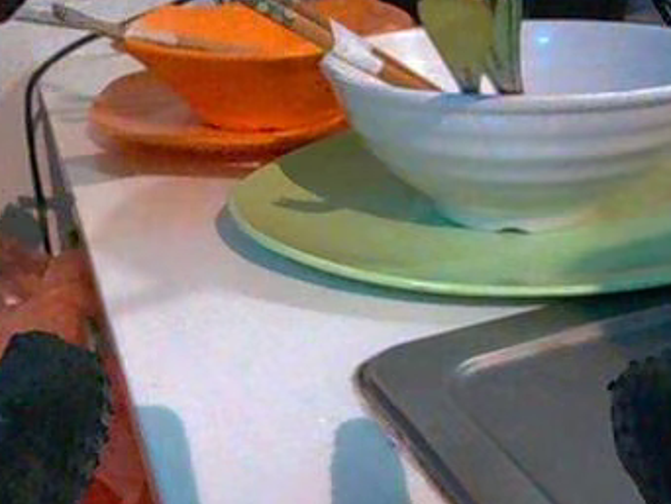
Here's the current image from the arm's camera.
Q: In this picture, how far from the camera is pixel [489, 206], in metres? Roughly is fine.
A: 0.30 metres
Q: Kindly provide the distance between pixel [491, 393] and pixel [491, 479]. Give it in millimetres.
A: 37 millimetres
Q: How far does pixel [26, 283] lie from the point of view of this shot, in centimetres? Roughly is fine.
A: 49 centimetres
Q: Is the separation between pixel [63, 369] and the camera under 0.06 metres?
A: no
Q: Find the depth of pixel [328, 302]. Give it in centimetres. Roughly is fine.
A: 28 centimetres
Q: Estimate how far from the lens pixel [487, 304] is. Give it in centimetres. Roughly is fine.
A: 27 centimetres
